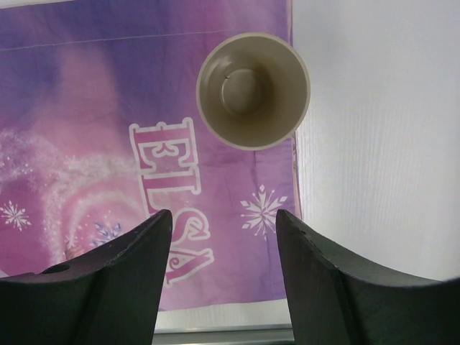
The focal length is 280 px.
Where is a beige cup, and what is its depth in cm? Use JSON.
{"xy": [253, 85], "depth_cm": 33.1}
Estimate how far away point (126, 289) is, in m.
0.08
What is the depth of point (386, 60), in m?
0.33
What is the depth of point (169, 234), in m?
0.14
